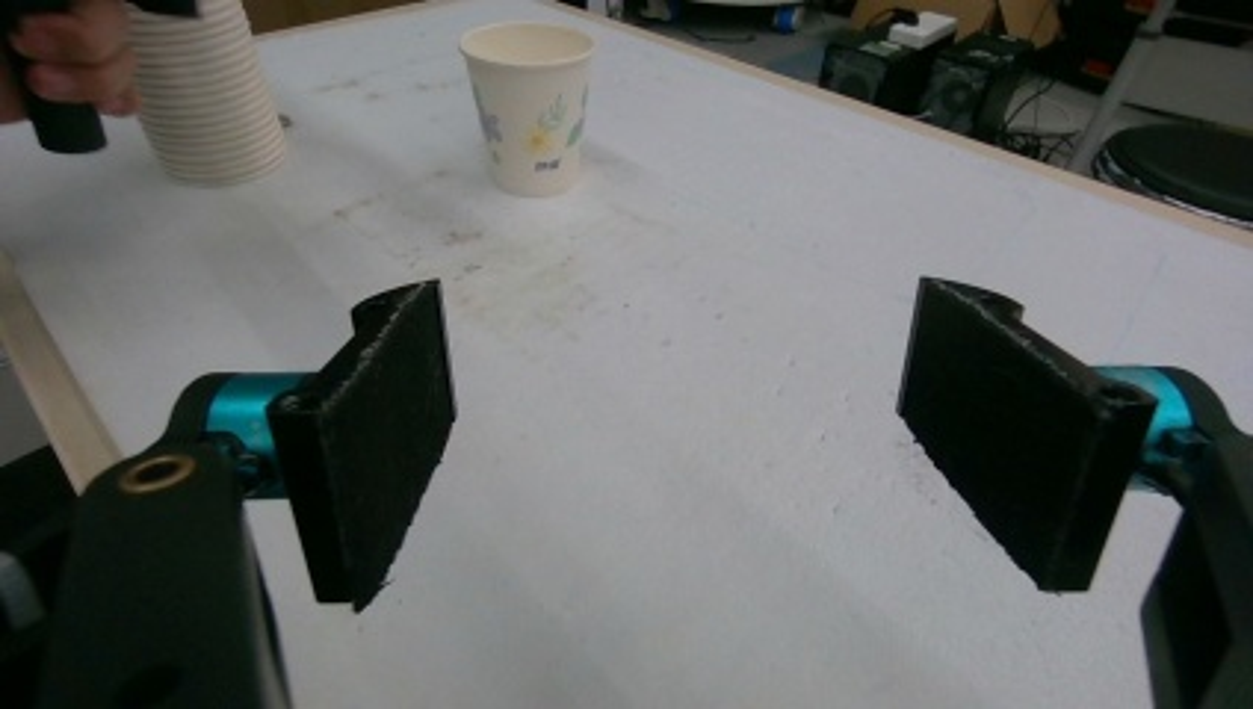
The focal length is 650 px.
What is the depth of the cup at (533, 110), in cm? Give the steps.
True size ~ 5.9 cm
Opposite edges: (477, 110), (583, 110)
Size in pixels = 583 - 477 = 106 px
Distance from the camera = focal length * true size / size in pixels = 650 * 5.9 / 106 = 36.2 cm
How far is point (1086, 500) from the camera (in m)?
0.072
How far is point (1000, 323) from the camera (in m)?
0.086
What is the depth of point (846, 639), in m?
0.195
